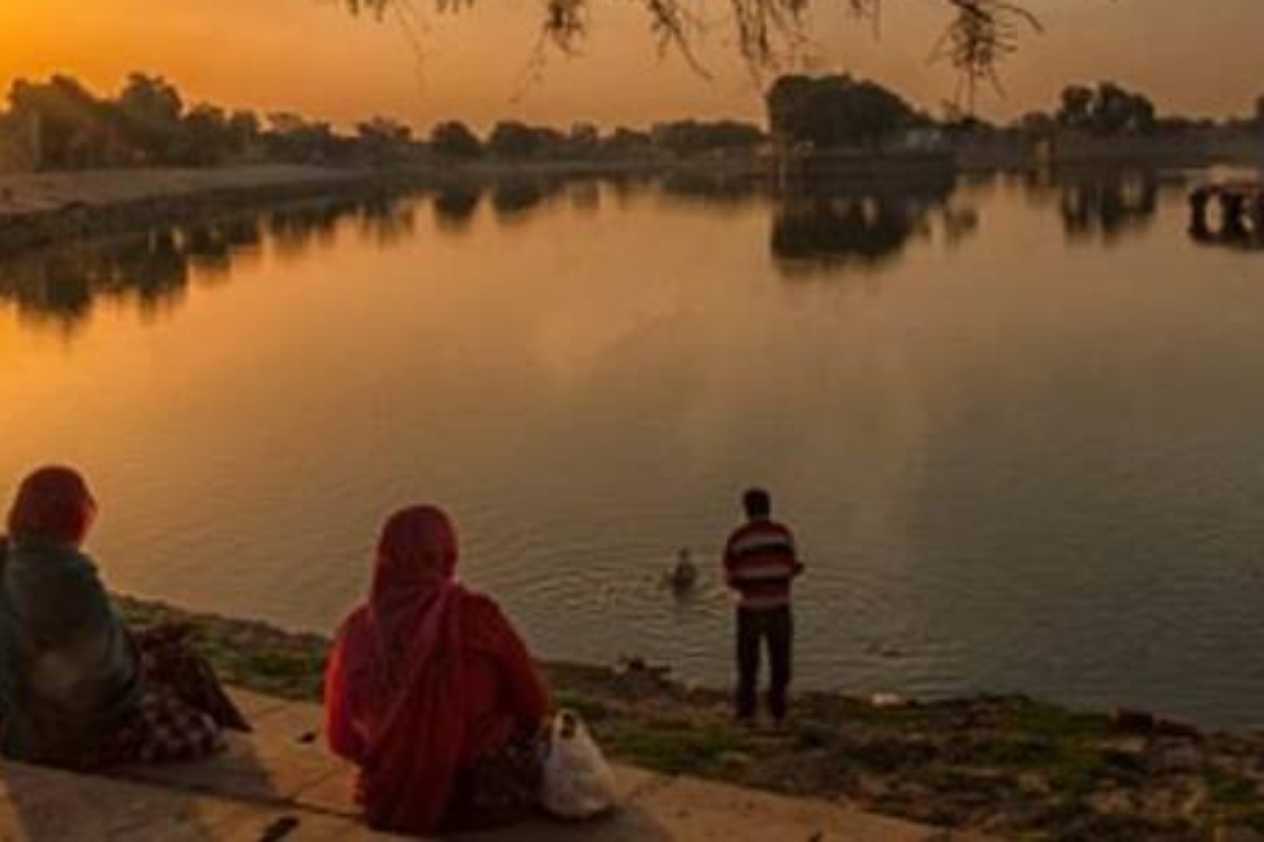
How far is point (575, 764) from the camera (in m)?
5.625
